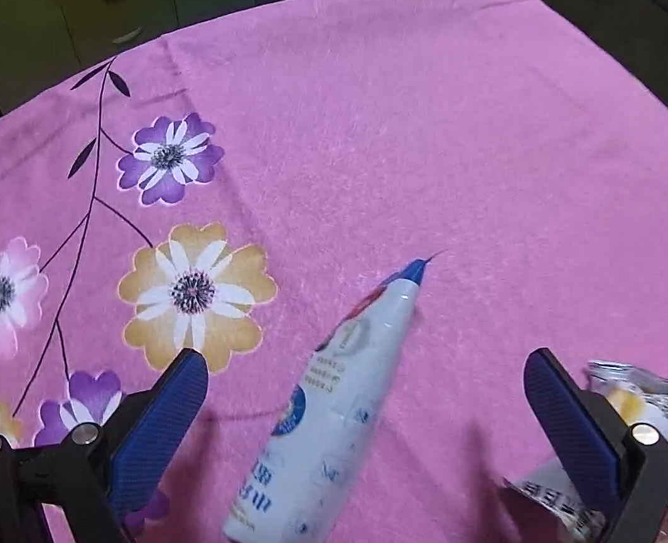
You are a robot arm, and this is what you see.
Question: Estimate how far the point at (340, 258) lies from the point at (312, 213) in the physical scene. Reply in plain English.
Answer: A straight line from the point at (312, 213) to the point at (340, 258) would be 1.1 in long.

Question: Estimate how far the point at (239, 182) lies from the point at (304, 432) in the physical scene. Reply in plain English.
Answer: A straight line from the point at (304, 432) to the point at (239, 182) would be 4.9 in long.

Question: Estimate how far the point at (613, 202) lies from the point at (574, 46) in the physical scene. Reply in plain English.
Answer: A straight line from the point at (574, 46) to the point at (613, 202) would be 8.7 in long.

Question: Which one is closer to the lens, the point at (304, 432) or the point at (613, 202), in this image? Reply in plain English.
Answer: Between the point at (304, 432) and the point at (613, 202), the lens is nearest to the point at (304, 432).

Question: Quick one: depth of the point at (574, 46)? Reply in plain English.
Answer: The point at (574, 46) sits 11.3 in from the camera.

